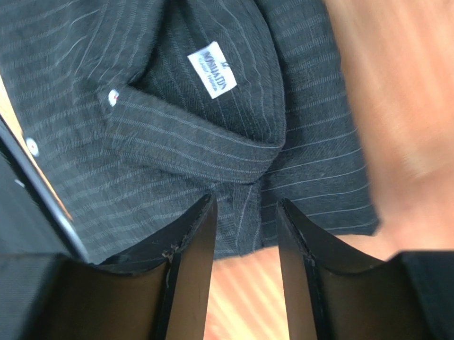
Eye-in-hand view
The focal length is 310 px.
1. How deep is the white button at (31,144) relative to the fingertips, in the gripper's pointing direction (inches)?
2.9
2. How far is the pinstriped cloth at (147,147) laterally from where the fingertips are (inches)? Use signs: + is left.
2.7
3. Going 4.8 inches along the direction the fingers point: short of the pinstriped cloth still? (yes/no)
No.
4. Determine the left-right offset of the white button at (31,144) from the fingertips. Measure in inches. Positive means left.
6.3
